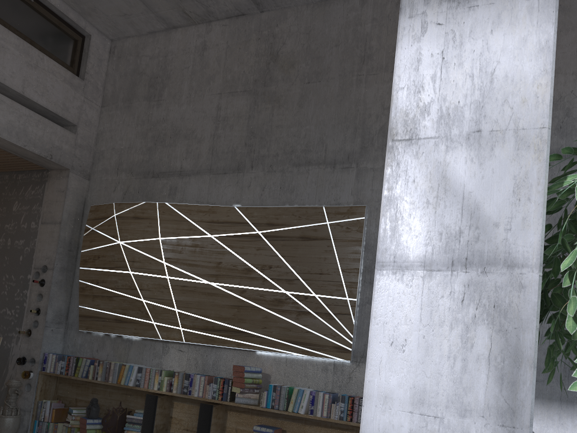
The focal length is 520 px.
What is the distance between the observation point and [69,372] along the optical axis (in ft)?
18.7

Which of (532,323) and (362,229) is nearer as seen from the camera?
(532,323)

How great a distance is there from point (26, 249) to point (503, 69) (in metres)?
6.36

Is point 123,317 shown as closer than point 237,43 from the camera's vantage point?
Yes

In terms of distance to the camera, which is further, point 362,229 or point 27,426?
point 27,426

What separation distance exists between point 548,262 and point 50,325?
5.93 meters

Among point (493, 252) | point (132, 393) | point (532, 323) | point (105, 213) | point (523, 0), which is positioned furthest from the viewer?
point (105, 213)

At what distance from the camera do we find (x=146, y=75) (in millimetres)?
6799

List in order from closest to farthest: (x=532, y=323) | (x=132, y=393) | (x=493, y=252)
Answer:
(x=532, y=323), (x=493, y=252), (x=132, y=393)

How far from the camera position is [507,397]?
45.7 inches

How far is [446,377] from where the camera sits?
1.23 metres

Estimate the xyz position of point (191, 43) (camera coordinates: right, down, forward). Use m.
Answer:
(-1.17, -2.05, 6.62)

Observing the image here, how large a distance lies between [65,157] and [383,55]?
12.7 feet

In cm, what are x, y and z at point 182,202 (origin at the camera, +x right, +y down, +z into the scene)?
(-123, -16, 605)

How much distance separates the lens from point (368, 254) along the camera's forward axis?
4962 millimetres

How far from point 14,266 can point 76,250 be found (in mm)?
789

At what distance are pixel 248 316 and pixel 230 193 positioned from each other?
1.43 metres

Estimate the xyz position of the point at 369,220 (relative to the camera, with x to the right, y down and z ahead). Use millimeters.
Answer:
(789, 41, 5060)

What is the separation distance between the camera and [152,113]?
6.60 metres

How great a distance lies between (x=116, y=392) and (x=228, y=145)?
3.09m

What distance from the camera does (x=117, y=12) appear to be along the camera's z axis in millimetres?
6630

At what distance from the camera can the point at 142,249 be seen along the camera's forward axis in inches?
225

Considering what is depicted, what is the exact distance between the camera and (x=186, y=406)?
529 centimetres
